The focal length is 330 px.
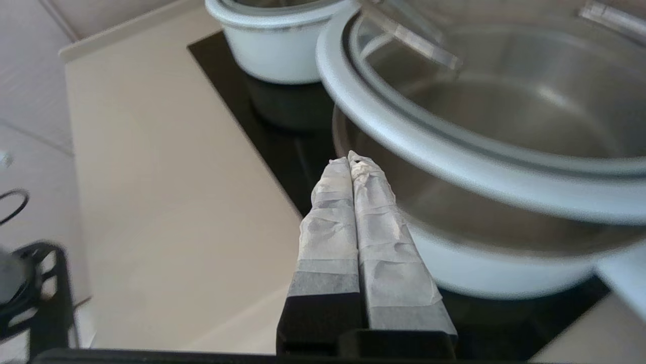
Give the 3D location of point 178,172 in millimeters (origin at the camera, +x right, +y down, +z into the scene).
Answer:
(-227, -18, 498)

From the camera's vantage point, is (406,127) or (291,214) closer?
(406,127)

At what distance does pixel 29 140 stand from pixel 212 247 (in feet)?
2.634

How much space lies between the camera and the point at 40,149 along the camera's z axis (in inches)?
34.41

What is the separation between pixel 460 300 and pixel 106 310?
400mm

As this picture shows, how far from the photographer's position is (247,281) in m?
0.372

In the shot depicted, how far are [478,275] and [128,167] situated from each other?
527mm

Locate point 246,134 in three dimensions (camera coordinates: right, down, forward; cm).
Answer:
(-12.8, -7.9, 52.3)

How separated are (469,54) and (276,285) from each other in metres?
0.389

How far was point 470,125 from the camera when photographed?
0.439m

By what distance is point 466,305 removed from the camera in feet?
1.057

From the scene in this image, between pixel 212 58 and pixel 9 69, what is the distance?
1.667 feet

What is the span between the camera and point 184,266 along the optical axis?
397 mm

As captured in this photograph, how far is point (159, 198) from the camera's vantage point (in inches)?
18.57

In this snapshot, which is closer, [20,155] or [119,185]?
[119,185]

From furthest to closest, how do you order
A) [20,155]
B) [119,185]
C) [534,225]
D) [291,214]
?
[20,155] > [119,185] > [291,214] > [534,225]

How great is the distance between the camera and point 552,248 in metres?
0.237

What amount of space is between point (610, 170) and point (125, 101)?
74.5 centimetres

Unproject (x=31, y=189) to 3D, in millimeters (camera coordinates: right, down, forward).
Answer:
(-843, 18, 915)

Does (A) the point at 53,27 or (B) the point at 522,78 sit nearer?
(B) the point at 522,78

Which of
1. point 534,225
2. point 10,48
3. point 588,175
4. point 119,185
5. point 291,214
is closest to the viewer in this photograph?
point 588,175

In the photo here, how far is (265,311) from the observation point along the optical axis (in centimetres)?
34.7

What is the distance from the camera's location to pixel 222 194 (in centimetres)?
45.6
